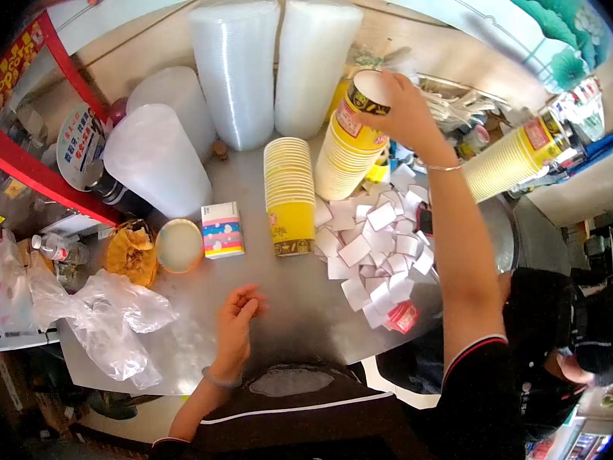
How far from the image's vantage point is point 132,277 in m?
0.464

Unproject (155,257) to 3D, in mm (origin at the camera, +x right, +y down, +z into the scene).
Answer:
(-361, 64, 474)

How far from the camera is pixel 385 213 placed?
603mm

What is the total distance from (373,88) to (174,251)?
50.9 centimetres

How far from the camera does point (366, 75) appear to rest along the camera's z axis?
0.972 ft

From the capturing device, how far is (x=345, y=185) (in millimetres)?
561

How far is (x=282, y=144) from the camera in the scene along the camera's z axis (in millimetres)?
514

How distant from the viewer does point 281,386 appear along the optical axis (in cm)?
27.5

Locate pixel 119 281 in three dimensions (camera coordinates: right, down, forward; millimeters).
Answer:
(-422, 113, 394)

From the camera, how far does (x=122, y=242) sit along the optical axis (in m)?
0.479

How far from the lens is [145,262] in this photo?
19.11 inches

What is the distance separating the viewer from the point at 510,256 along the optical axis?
0.672 metres

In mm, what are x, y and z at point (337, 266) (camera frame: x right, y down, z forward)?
(75, 89, 565)

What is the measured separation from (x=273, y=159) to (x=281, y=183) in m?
0.063
